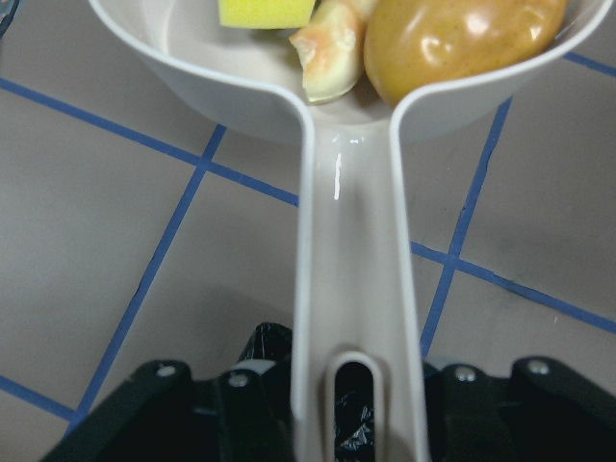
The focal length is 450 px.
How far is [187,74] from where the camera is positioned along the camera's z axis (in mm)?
135

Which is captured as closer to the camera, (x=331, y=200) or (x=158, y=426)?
(x=158, y=426)

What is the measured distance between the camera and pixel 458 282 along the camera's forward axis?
1.257 feet

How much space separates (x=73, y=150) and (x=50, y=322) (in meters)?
0.152

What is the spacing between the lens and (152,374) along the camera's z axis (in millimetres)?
104

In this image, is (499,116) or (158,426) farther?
(499,116)

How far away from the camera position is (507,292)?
0.382m

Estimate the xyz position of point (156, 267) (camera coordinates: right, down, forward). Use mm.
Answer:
(-135, 31, 381)

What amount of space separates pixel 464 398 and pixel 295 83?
0.482 feet

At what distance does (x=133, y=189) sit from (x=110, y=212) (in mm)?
28

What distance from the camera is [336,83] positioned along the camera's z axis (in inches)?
7.27

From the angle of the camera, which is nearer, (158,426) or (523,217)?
(158,426)

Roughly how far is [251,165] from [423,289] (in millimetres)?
185

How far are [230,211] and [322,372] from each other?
11.25 inches

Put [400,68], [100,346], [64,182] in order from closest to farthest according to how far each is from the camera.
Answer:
[400,68], [100,346], [64,182]

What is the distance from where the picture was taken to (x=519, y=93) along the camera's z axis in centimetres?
42.4

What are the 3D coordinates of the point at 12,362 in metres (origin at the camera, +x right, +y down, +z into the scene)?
(-0.246, 0.107, 0.362)

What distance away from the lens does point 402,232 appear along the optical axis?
0.127 m

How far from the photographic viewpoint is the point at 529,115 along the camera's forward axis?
41.9 cm

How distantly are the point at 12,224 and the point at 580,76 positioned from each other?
537mm

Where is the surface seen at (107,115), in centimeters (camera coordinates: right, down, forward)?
(-19.1, -10.5, 41.2)

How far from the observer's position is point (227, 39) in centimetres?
19.8

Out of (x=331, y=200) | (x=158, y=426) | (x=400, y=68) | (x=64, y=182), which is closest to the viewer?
(x=158, y=426)
